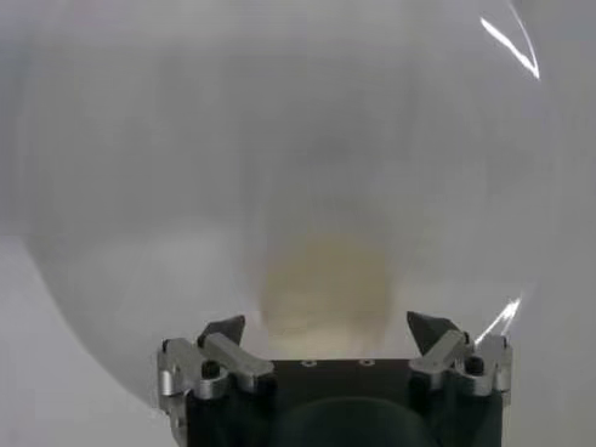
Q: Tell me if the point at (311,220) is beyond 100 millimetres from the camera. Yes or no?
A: Yes.
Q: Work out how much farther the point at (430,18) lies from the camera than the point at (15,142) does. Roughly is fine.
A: 35 millimetres.
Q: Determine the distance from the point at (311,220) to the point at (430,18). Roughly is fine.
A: 145 millimetres.
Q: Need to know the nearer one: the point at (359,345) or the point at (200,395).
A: The point at (200,395).
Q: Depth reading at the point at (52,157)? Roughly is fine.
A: 204 millimetres.
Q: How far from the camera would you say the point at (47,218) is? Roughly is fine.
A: 206 millimetres.
